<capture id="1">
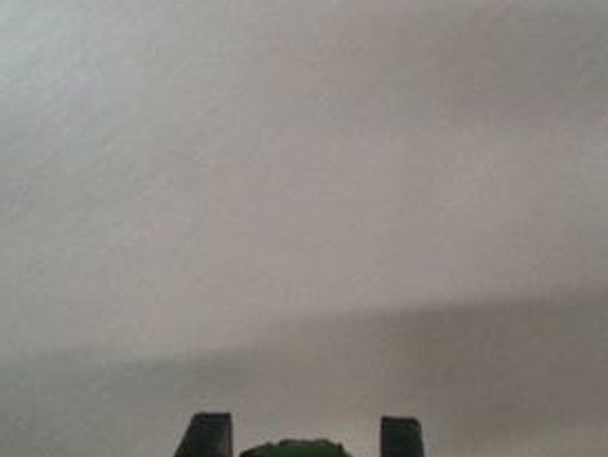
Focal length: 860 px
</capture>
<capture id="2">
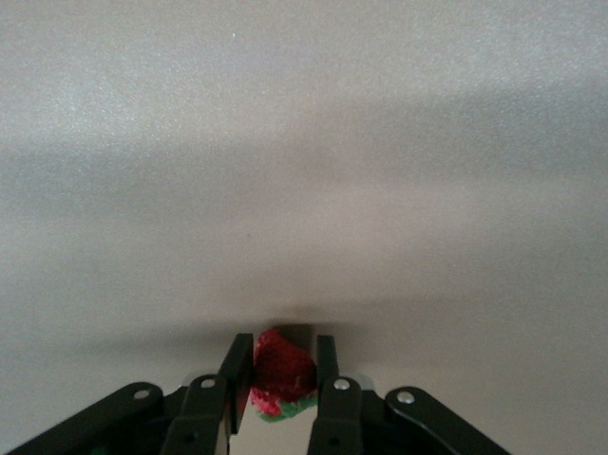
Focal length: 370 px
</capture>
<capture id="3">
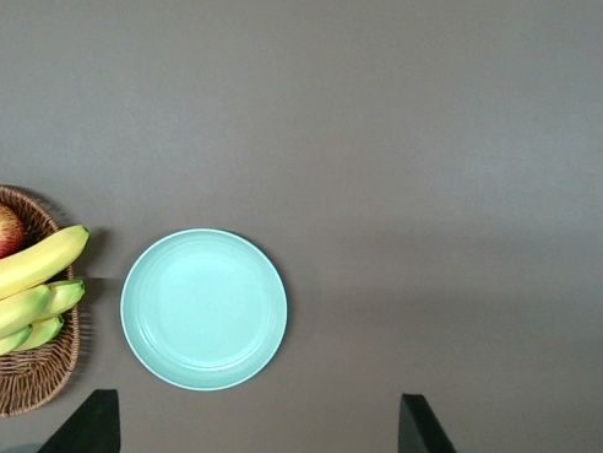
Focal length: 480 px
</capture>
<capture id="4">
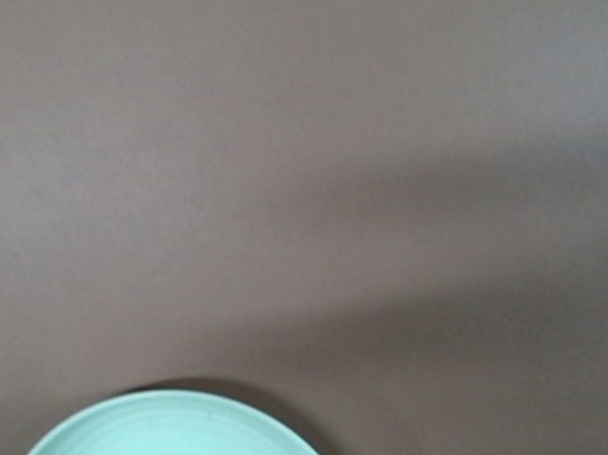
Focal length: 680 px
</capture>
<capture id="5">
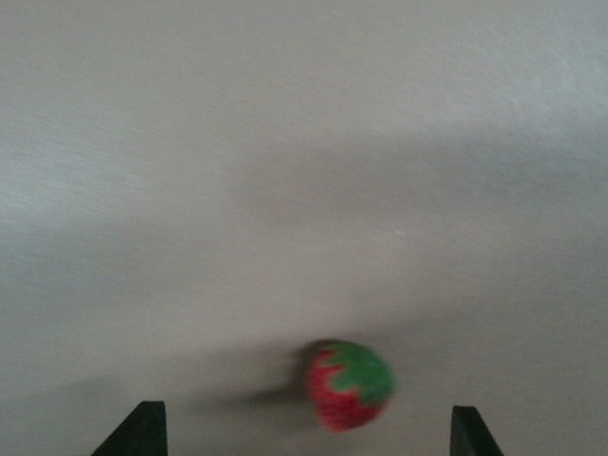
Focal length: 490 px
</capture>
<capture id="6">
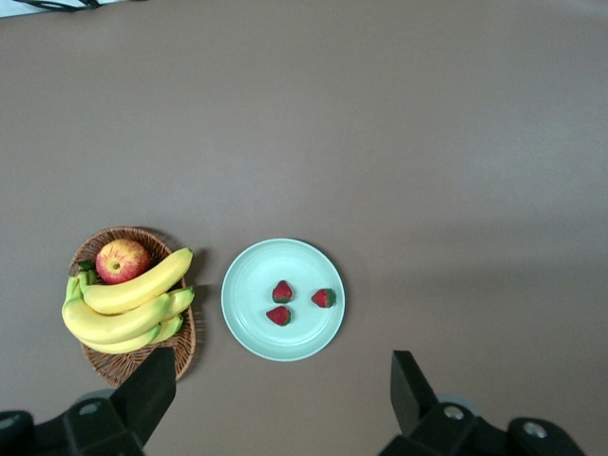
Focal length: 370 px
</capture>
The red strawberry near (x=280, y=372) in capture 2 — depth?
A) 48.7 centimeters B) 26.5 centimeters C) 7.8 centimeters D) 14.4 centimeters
D
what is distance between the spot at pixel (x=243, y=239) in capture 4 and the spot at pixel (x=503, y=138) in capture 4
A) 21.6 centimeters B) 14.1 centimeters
B
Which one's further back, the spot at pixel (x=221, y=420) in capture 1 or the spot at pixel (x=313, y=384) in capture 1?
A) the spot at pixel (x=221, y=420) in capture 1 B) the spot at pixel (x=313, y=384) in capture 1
B
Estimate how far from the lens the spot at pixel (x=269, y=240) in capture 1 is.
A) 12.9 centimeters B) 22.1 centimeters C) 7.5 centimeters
B
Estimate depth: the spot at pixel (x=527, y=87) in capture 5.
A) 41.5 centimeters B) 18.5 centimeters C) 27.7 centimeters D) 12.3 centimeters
B
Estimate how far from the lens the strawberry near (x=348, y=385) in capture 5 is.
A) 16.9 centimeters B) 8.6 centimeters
A
